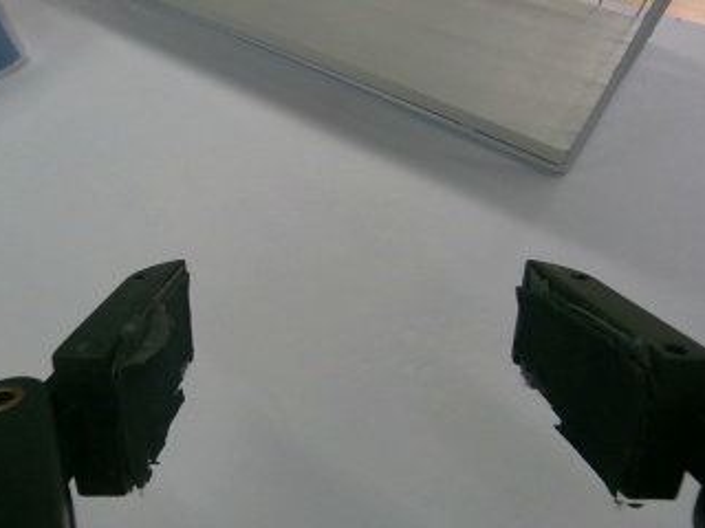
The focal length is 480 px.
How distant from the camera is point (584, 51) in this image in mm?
314

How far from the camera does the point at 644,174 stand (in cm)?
27.6

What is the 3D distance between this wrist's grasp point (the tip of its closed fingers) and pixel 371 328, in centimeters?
10.9

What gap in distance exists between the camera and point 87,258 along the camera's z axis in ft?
0.766

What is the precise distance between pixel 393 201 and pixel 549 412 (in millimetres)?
126

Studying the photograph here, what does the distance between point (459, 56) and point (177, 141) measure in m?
0.186

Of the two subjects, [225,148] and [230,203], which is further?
[225,148]

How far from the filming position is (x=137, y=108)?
0.298 metres

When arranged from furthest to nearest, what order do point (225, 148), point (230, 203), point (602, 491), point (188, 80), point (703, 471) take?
point (188, 80)
point (225, 148)
point (230, 203)
point (602, 491)
point (703, 471)

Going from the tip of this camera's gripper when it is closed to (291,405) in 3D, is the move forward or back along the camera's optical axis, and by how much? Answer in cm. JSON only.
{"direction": "forward", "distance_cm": 8.5}

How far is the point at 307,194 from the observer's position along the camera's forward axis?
0.261 m

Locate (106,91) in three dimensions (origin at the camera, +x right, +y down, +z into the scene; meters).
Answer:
(-0.165, -0.116, 0.307)

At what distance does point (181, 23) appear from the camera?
0.352 m

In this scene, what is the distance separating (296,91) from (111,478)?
11.11 inches

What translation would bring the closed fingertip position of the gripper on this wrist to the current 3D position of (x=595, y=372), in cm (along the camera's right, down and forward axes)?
(4.0, 1.1, -3.3)

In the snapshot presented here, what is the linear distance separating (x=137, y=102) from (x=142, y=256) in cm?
12.6

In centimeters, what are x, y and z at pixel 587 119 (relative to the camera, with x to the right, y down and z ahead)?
(12.0, -7.4, 25.7)

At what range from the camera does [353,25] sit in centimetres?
33.1

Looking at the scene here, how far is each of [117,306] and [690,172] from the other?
1.006ft

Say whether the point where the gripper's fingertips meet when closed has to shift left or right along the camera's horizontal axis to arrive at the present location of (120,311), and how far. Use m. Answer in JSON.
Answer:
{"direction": "left", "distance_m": 0.037}

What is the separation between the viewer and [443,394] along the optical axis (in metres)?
0.204

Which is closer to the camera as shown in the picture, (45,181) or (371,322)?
(371,322)

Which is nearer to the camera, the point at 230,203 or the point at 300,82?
the point at 230,203

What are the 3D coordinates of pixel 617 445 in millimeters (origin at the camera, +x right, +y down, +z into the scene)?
(40, 28, 76)

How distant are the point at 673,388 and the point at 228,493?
0.522ft

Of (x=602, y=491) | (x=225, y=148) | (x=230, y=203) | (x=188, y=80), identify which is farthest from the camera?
(x=188, y=80)

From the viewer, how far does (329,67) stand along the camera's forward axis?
12.27 inches
